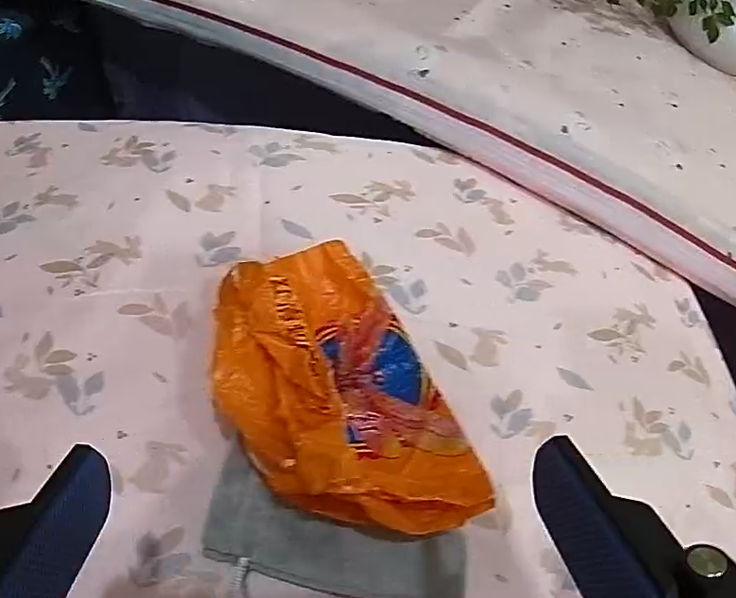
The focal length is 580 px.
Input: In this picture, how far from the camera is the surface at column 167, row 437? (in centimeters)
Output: 22cm, roughly.
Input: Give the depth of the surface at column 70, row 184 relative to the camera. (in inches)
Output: Maybe 12in.
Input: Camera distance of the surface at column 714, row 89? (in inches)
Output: It's 21in away.
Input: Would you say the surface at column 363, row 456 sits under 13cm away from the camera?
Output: no
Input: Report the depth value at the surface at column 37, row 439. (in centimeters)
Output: Roughly 20cm from the viewpoint.
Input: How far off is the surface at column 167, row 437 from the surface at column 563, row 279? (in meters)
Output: They're about 0.23m apart.
